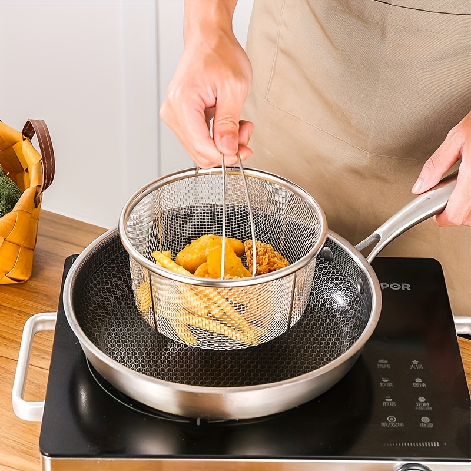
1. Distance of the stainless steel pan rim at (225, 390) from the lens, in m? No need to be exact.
approx. 0.74 m
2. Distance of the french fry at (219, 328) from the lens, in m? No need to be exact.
approx. 0.83 m
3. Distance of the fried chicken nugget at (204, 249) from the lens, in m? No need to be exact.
approx. 0.90 m
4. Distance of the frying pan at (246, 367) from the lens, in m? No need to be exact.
approx. 0.83 m
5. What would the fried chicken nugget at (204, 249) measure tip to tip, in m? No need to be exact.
approx. 0.07 m
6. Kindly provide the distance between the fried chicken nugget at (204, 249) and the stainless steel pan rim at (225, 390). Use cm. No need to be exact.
approx. 19 cm
